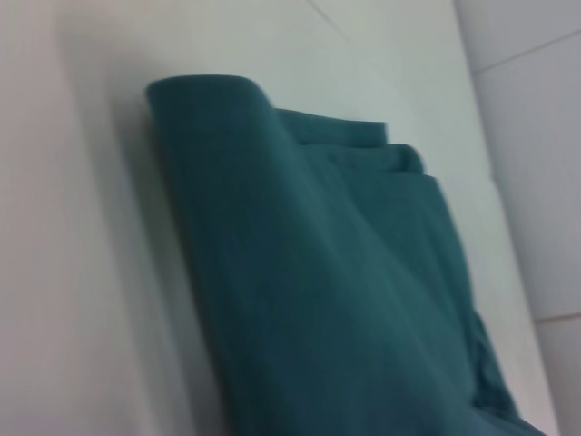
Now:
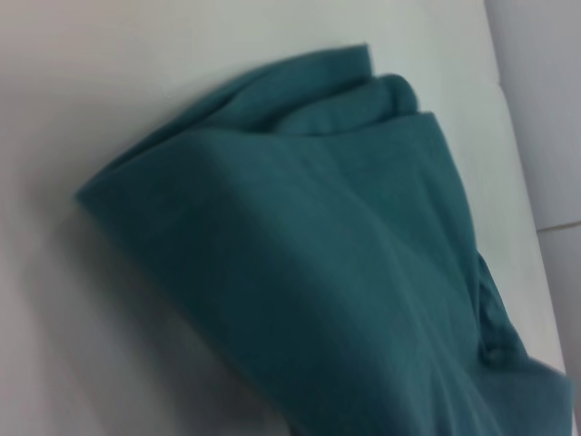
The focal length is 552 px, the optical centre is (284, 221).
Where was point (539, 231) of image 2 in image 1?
[536, 321]
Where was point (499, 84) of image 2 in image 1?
[492, 176]
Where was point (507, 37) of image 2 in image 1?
[498, 133]
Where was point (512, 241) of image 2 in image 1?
[510, 334]
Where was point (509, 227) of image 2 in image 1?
[507, 320]
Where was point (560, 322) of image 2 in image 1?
[561, 415]
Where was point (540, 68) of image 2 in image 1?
[531, 162]
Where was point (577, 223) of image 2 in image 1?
[574, 315]
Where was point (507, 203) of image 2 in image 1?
[504, 295]
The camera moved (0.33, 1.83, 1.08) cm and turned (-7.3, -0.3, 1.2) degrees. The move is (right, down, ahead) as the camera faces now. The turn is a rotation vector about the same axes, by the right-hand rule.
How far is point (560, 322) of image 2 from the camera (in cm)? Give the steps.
In image 1: (561, 415)
Lens distortion: small
Without the rotation = (561, 415) rotated by (7.3, 0.3, -1.2) degrees = (558, 334)
Shift in y = 334 - 322 = 12 px
Pixels from centre = 334 - 221 = 113 px
Depth = (focal length * move down - pixels from centre * move ahead) / shift = (552 * 1.83 - 113 * 1.08) / 12 = (1010.16 - 122.04) / 12 = 888.12 / 12 = 74.0 cm
